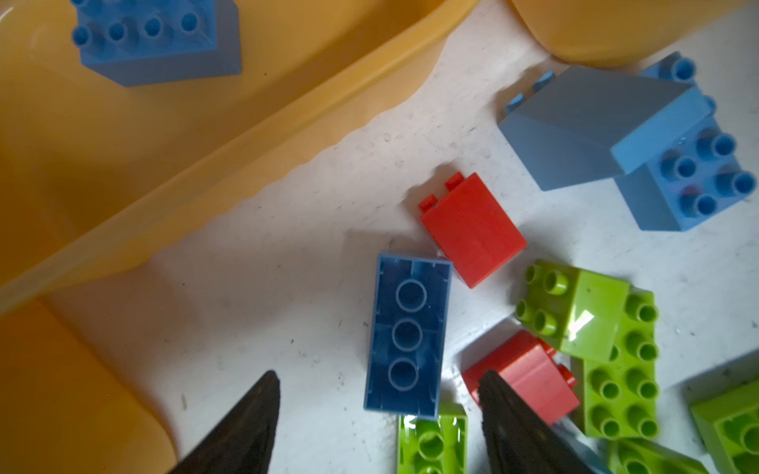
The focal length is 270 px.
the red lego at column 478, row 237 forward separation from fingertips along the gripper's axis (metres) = 0.043
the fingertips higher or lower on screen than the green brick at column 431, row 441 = higher
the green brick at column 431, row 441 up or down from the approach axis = down
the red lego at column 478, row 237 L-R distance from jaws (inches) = 1.8 right
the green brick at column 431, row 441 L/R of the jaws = right
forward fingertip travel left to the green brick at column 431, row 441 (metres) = 0.011
